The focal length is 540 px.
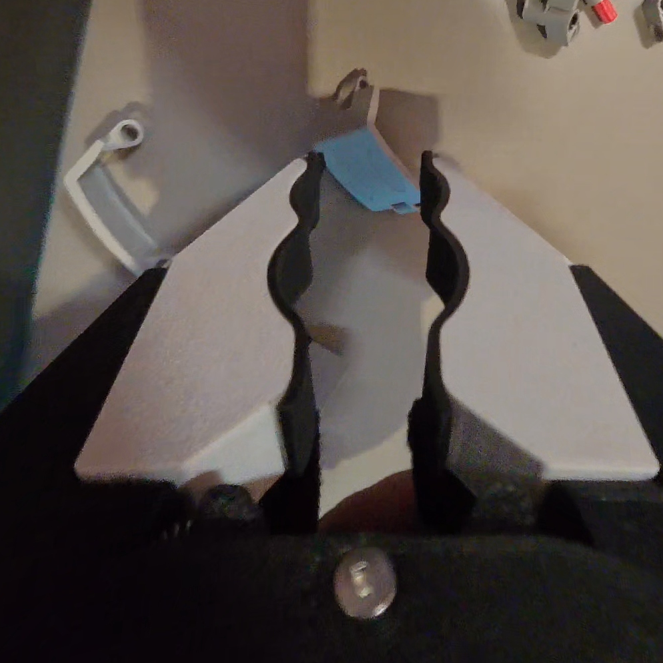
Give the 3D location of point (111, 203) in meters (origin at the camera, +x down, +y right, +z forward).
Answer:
(-0.041, -0.068, 0.166)

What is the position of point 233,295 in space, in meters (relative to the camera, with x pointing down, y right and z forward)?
(-0.007, -0.016, 0.089)

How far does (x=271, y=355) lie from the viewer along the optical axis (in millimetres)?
80

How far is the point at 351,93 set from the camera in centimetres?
15.5

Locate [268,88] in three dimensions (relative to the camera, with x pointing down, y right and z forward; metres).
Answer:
(-0.076, -0.020, 0.157)

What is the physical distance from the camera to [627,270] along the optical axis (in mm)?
200

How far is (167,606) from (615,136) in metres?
0.191

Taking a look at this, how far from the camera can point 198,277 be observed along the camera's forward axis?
0.304ft

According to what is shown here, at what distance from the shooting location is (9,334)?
0.173 m

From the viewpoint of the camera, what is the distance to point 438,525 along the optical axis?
17.8 cm

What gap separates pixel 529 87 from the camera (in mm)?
165

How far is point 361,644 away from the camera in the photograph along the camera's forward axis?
2.07 inches

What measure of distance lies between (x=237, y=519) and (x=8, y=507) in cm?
2.5

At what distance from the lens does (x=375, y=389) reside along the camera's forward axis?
20.9cm
